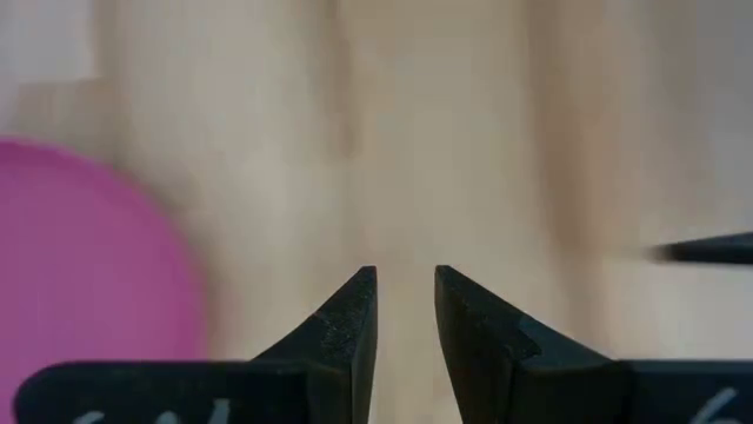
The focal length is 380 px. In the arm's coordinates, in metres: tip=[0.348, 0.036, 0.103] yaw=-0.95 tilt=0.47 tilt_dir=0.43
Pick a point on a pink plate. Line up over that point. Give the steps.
Pink plate: pixel (81, 271)
Spot straight below the gripper: (375, 265)
Gap right in the image: about -0.153 m
Gap up in the image: about -0.002 m
Image right, in the arm's axes = (cos(yaw), sin(yaw)) = (cos(-0.95), sin(-0.95)) = (0.582, -0.813)
Image up, in the arm's axes = (-sin(yaw), cos(yaw)) = (0.813, 0.582)
Move = gap right * image right + gap up * image up = -0.153 * (0.582, -0.813) + (-0.002) * (0.813, 0.582) = (-0.091, 0.123) m
Target = tip + move = (0.348, 0.036) + (-0.091, 0.123) = (0.257, 0.159) m
Distance to move = sqrt((-0.091)^2 + 0.123^2) = 0.153 m
Lined up before moving (within 0.02 m)? 0.153 >= 0.02, so no
